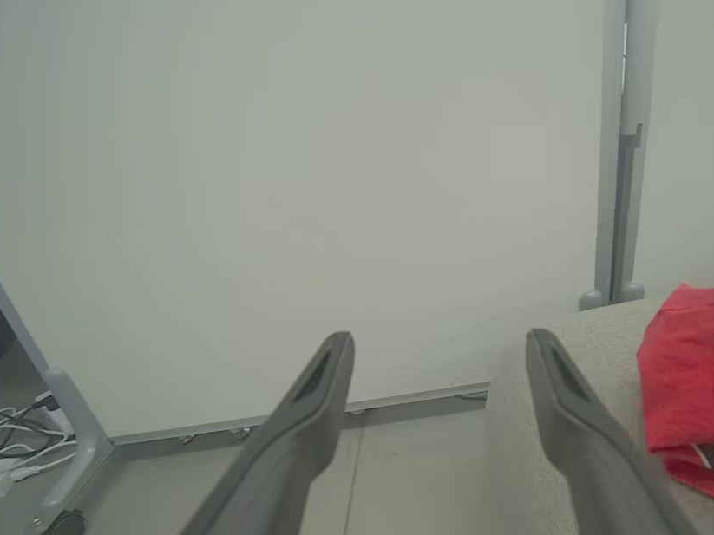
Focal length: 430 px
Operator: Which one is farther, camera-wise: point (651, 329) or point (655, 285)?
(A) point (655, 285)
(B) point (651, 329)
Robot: A
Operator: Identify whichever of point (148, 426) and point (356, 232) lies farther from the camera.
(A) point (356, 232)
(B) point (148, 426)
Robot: B
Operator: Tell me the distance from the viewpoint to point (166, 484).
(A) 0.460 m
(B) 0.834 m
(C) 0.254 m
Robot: B
